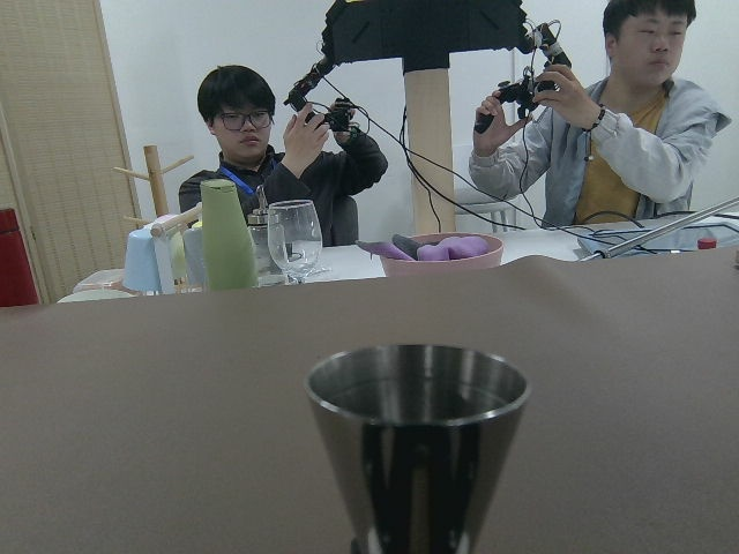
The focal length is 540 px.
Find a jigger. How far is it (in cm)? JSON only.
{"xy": [442, 462], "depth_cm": 16.0}
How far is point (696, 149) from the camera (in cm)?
125.0
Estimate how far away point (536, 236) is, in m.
1.276
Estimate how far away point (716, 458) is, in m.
0.288
